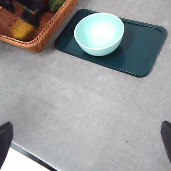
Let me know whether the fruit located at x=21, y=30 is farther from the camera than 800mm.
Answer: No.
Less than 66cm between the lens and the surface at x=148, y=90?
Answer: Yes.
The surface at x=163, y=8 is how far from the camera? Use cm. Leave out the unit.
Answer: 56.0
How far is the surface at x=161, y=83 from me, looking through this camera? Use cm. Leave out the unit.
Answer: 44.8
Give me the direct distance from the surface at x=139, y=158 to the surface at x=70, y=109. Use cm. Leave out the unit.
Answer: 17.3
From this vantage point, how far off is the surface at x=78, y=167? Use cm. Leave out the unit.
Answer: 39.0
